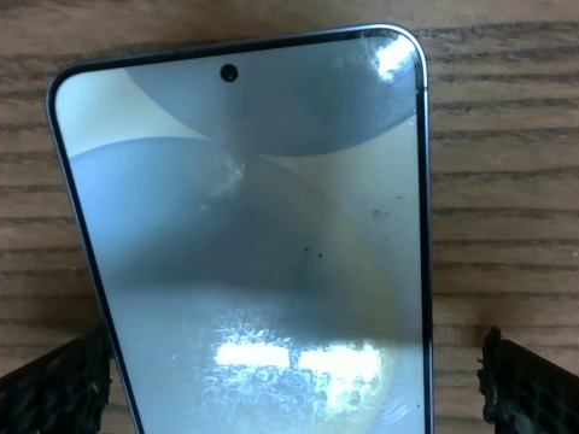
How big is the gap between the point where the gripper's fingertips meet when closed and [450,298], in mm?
41

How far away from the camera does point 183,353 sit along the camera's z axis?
0.095 m

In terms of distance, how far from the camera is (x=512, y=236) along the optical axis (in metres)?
0.093

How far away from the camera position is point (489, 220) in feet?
0.301

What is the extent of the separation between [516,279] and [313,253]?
5.3 cm

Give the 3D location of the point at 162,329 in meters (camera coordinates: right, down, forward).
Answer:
(-0.030, 0.027, 0.093)

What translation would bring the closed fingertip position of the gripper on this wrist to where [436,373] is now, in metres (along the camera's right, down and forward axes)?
(0.038, 0.008, 0.008)

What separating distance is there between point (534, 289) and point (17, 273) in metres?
0.129

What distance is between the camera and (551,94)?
84mm

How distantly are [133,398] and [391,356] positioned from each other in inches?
2.62

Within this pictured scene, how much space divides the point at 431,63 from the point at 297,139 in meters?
0.034

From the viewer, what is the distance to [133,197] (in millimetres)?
83

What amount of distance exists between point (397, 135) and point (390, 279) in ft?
0.106

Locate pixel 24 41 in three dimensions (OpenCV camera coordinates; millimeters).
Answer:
(-56, -37, 84)

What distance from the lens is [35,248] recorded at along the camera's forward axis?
0.096 metres

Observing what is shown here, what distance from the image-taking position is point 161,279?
0.089 m

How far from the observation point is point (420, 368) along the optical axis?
0.094 metres

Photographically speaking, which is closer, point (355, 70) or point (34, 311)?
point (355, 70)

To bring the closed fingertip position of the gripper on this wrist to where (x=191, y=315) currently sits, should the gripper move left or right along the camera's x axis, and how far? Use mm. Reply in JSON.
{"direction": "left", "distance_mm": 24}

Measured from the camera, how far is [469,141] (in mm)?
87

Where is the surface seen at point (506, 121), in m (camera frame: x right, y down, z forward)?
(0.048, -0.021, 0.086)

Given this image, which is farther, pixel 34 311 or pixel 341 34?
pixel 34 311

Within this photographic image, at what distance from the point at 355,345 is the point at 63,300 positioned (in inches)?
2.90
